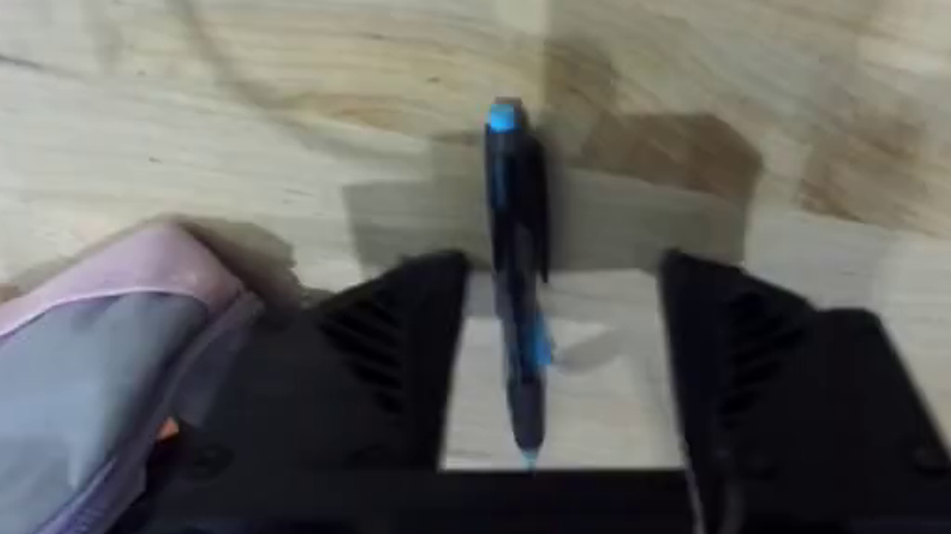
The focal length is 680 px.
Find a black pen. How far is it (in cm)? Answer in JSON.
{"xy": [516, 162], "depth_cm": 17.6}
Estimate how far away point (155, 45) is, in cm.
16.7
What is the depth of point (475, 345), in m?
0.226
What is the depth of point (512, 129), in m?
0.171
